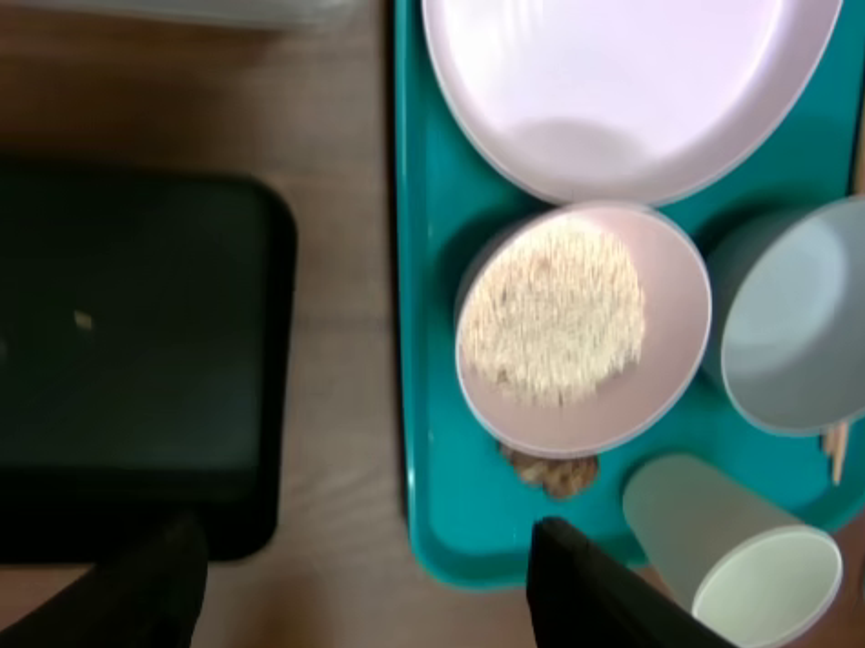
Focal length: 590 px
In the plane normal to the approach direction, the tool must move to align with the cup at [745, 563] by 179 mm to the right and 150 mm down.
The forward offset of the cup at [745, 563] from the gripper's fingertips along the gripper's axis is 131 mm.
